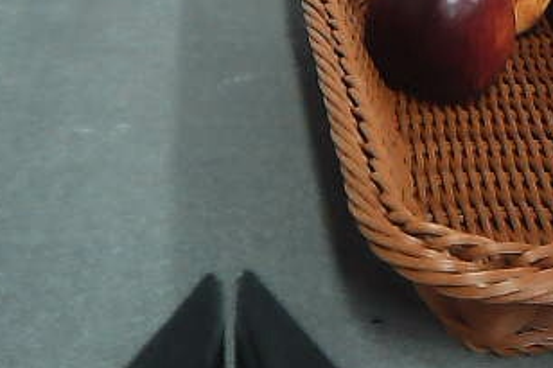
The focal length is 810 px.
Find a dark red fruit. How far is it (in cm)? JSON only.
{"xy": [438, 20], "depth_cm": 33.0}
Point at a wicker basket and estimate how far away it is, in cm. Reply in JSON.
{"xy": [550, 221], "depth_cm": 29.4}
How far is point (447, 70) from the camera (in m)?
0.339
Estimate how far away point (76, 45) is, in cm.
43.4
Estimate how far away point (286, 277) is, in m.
0.287
